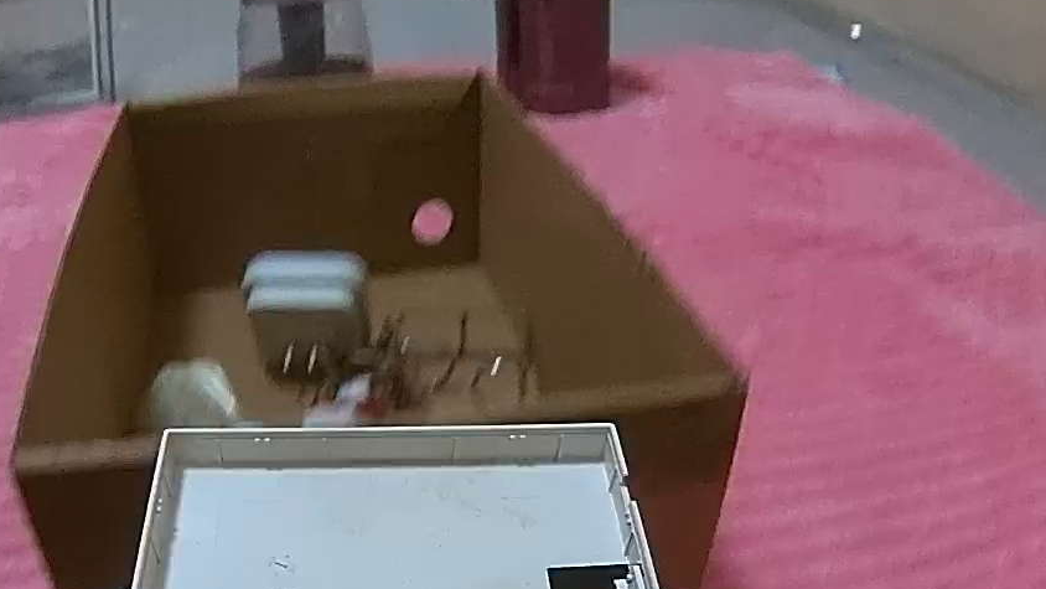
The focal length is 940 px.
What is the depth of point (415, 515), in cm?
15.0
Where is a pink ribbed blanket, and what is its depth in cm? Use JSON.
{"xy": [961, 321], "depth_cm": 51.1}
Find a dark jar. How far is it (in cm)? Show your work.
Pixel: (301, 19)
Edge pixels: (236, 24), (364, 12)
Apparent size = √((364 − 236)² + (24 − 12)²) = 129 px
Physical size ≈ 11.7 cm
Depth = focal length × physical size ÷ apparent size = 940 × 11.7 ÷ 129 = 85.3 cm
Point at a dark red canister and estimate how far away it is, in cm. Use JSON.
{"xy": [552, 14], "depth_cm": 81.0}
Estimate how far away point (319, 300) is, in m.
0.46
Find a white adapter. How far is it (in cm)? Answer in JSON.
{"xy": [301, 300], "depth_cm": 46.5}
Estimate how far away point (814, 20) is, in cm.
125.4
